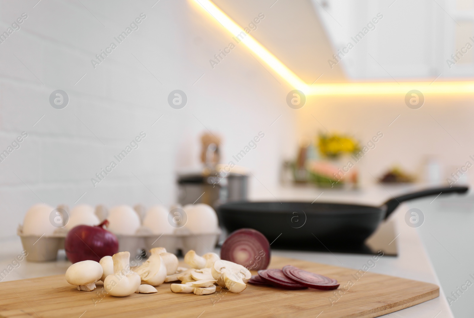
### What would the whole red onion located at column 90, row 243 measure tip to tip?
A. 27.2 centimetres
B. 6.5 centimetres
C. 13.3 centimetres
B.

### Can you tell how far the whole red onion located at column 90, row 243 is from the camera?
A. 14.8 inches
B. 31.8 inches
B.

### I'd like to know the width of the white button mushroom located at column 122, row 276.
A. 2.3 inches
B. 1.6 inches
B.

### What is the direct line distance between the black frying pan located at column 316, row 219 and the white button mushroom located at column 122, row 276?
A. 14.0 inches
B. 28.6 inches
A.

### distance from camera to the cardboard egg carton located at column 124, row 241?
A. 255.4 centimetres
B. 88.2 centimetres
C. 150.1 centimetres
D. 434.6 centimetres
B.

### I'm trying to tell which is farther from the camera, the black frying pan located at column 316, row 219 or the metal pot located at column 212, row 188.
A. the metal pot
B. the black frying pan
A.

